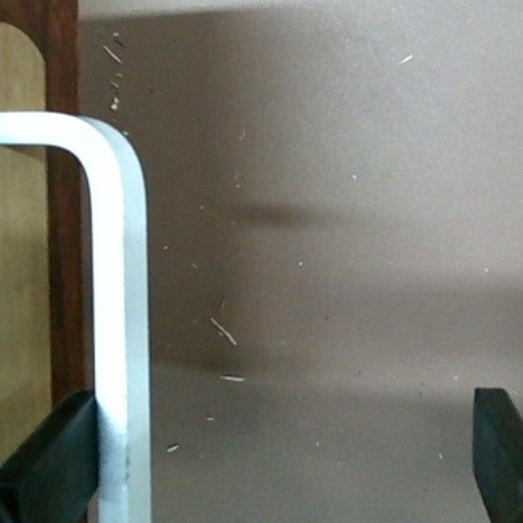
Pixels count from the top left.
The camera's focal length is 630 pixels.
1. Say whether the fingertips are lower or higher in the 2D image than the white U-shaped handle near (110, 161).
Lower.
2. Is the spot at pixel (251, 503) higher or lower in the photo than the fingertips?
Lower.
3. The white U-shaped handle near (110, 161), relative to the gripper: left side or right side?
Left.
